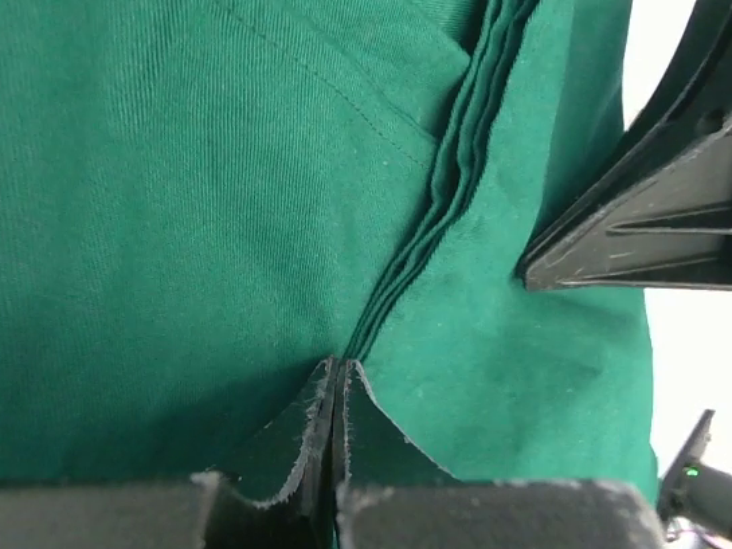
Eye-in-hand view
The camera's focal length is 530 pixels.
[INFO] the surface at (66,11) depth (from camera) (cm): 8.7
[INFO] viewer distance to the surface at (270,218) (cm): 12.3
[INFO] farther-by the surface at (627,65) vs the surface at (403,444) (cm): 14.5
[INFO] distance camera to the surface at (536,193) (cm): 18.8
